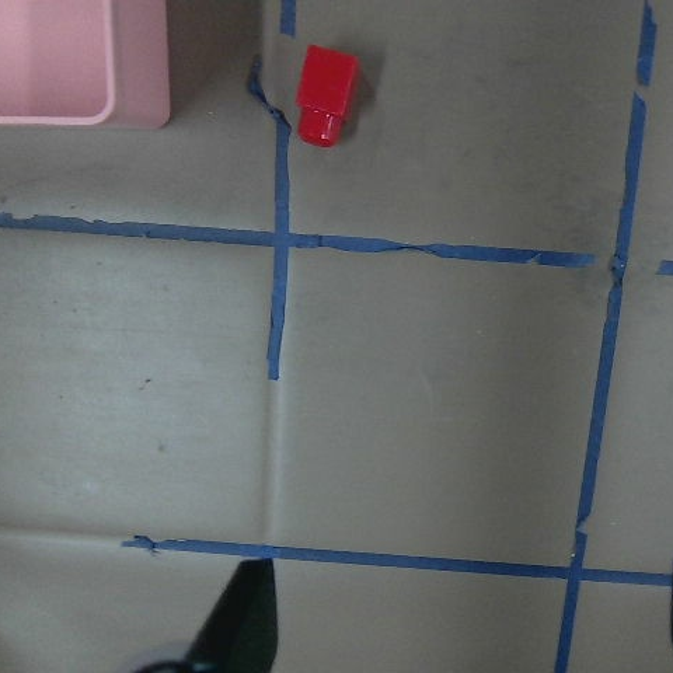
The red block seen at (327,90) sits 40.8 centimetres from the camera.
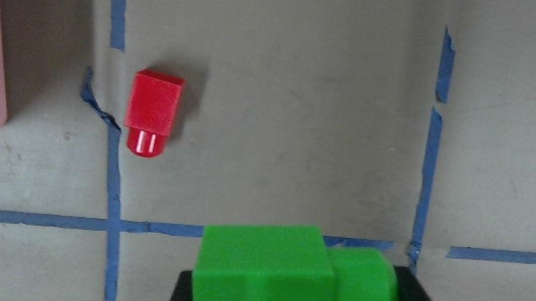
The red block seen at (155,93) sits 30.9 centimetres from the camera.
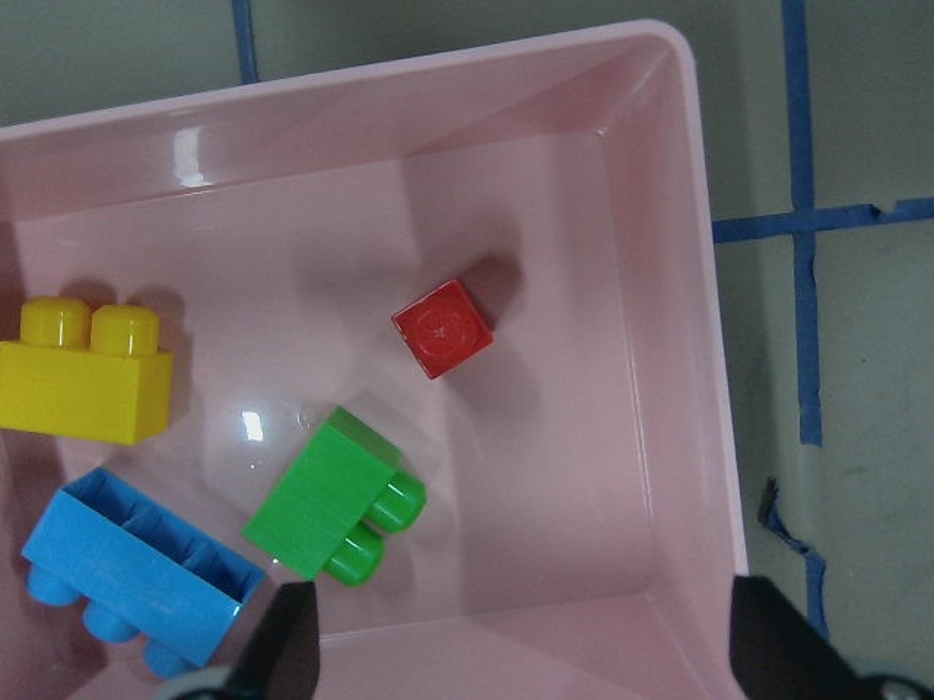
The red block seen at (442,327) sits 28.3 centimetres from the camera.
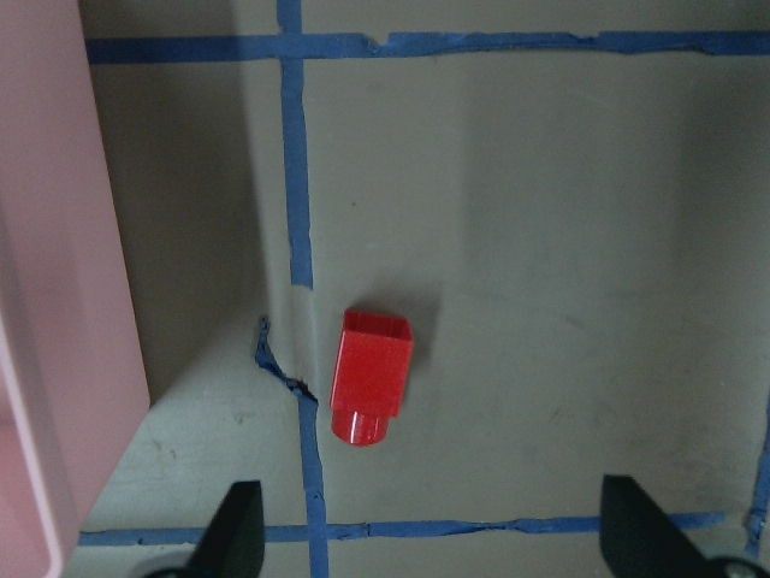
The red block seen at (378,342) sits 23.8 centimetres from the camera.
